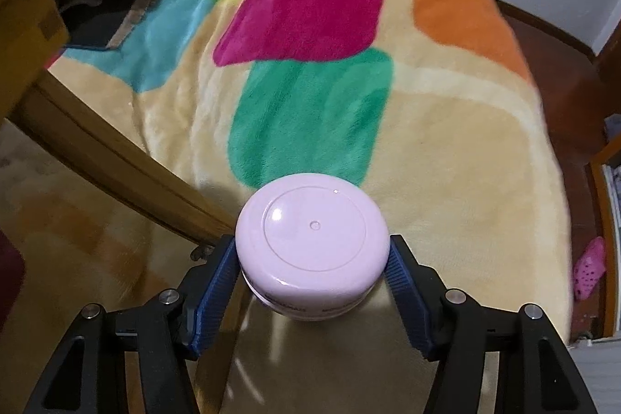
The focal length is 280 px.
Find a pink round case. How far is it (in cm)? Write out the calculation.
Location: (313, 240)
Opposite edges: (249, 199), (370, 288)
Apparent size = sqrt((370 - 249)^2 + (288 - 199)^2) = 150 px
True size ≈ 5.7 cm
Distance from the camera = focal length * true size / apparent size = 280 * 5.7 / 150 = 10.6 cm
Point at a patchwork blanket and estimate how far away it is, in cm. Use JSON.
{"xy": [326, 27], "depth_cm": 18.2}
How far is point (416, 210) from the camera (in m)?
0.127
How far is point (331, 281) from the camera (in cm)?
9.1
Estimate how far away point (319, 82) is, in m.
0.173
